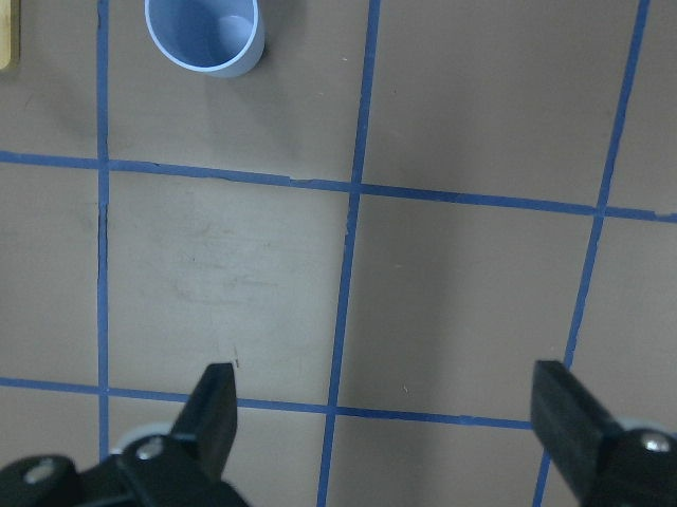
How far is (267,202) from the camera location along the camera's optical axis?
47.3 cm

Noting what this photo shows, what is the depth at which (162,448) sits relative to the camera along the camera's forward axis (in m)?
0.100

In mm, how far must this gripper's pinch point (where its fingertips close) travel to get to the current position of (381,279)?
334

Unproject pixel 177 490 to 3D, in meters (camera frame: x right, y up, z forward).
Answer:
(-0.028, -0.040, 0.082)

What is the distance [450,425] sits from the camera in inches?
20.82

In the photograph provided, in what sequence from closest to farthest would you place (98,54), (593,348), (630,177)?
(98,54)
(630,177)
(593,348)

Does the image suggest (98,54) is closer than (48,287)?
Yes

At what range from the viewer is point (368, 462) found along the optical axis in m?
0.537

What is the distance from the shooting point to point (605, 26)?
443 millimetres

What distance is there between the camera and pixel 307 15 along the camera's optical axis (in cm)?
43.8

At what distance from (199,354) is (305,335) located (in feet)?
0.362

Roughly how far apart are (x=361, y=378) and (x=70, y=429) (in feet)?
1.027

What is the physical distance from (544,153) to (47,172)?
0.468 metres

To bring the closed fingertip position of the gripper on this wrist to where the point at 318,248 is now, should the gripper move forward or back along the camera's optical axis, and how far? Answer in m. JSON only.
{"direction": "forward", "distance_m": 0.325}

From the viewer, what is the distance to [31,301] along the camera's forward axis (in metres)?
0.491

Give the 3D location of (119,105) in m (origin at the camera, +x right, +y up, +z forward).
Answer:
(-0.209, 0.135, 0.452)

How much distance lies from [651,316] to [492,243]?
0.610 ft

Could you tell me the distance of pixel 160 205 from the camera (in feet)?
1.549

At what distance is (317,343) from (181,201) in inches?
7.66

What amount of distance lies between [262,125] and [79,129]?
6.64 inches

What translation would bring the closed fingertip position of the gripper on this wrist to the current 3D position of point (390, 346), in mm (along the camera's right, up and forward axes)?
(33, -59, 349)

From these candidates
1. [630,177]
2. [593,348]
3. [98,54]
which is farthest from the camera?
[593,348]

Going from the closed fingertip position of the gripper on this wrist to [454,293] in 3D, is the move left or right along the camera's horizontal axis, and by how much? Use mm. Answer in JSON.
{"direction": "right", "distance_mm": 96}

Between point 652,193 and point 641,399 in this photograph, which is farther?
point 641,399

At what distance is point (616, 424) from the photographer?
11.0 centimetres

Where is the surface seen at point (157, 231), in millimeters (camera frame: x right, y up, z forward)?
(-184, 19, 478)

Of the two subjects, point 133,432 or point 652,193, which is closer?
point 652,193
